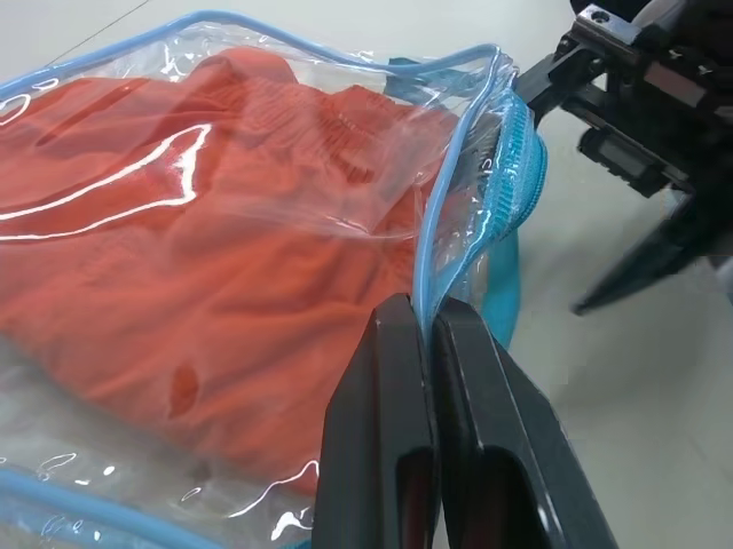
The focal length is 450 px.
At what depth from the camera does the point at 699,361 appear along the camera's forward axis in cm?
19.2

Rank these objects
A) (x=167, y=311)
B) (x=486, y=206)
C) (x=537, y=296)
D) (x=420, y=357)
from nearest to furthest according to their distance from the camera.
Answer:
(x=420, y=357)
(x=486, y=206)
(x=167, y=311)
(x=537, y=296)

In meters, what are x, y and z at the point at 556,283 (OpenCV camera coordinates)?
(0.087, 0.003, 0.207)

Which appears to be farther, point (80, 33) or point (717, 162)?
point (80, 33)

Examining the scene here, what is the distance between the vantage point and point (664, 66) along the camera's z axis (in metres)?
0.149

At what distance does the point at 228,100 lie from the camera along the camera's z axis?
0.184m

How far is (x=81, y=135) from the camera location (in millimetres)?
165

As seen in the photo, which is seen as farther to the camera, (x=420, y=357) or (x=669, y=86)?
(x=669, y=86)

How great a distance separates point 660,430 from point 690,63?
130 mm

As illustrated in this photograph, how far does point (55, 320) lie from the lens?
13.8 cm

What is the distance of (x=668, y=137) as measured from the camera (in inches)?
6.39

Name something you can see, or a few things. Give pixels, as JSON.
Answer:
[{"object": "pouch", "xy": [465, 172]}]

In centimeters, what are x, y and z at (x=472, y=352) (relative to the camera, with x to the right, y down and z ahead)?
(1.6, 1.2, 6.9)

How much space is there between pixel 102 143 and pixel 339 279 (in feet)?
0.345

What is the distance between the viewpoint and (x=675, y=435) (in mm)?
167

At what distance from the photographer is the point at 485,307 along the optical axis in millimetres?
184

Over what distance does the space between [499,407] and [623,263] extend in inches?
5.65

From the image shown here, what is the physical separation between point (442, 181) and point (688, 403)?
0.148 m
